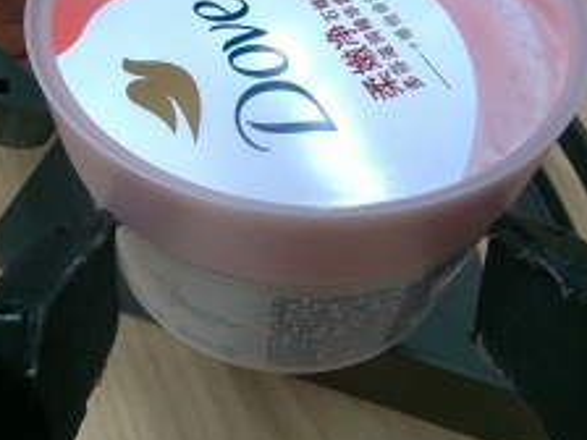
### Which one is more distant from the lens: the spot at (528, 48) or the spot at (32, 82)?
The spot at (32, 82)

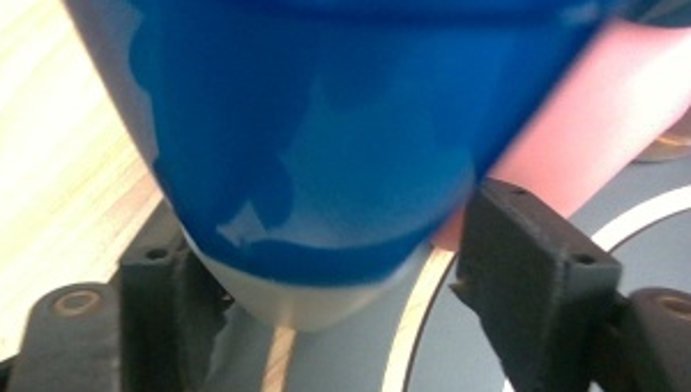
### Which one is more distant from the lens: the spot at (42, 277) or the spot at (164, 323)?
The spot at (42, 277)

